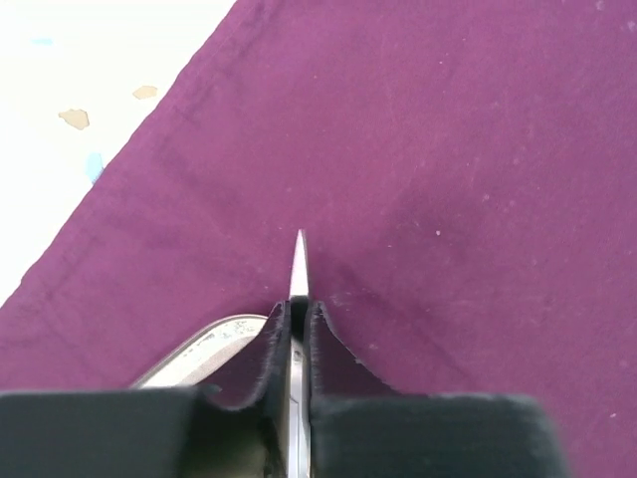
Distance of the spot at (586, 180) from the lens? Roughly 14.3 centimeters
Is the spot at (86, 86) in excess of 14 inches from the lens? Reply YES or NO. NO
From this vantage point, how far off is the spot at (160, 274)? Roughly 17.4 centimeters
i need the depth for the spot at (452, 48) Roughly 15.2 centimeters
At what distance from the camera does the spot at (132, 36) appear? Roughly 18.0 centimeters
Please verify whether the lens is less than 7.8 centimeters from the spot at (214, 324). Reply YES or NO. NO
